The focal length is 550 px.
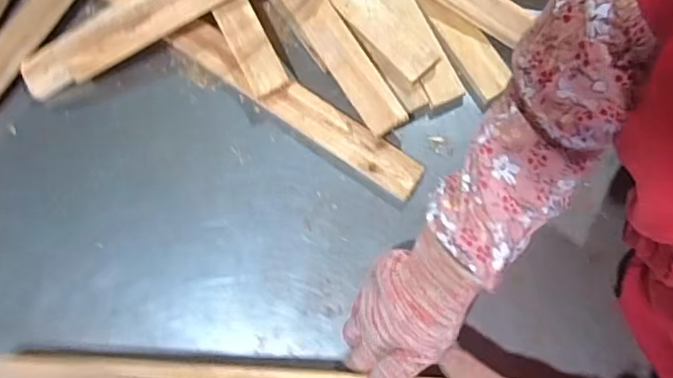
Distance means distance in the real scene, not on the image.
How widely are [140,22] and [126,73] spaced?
0.227ft

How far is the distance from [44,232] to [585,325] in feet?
1.76

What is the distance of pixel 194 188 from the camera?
57.1 centimetres

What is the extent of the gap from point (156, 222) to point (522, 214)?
35.6cm

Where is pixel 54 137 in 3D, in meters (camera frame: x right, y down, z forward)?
(-0.296, -0.056, 0.588)

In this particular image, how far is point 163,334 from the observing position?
1.744 feet

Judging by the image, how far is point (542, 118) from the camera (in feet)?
1.24

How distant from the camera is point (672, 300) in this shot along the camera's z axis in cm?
32.1

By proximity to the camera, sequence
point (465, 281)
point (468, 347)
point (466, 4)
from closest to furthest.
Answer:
point (465, 281) < point (468, 347) < point (466, 4)

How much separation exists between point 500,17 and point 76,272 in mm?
501

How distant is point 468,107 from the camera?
57.0 centimetres

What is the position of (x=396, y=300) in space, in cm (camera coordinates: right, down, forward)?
(4.8, 8.6, 43.1)

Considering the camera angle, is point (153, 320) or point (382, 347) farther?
point (153, 320)

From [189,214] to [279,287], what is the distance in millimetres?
118

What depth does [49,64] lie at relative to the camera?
1.879 ft

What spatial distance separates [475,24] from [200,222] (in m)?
0.35

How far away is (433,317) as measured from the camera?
0.43 metres

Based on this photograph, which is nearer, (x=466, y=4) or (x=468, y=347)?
(x=468, y=347)

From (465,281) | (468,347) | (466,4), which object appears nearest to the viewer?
(465,281)

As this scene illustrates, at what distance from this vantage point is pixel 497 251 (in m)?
0.41

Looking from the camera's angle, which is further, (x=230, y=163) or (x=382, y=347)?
(x=230, y=163)

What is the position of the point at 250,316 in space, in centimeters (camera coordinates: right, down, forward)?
(-8.1, 12.1, 53.8)

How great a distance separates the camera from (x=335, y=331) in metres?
0.53
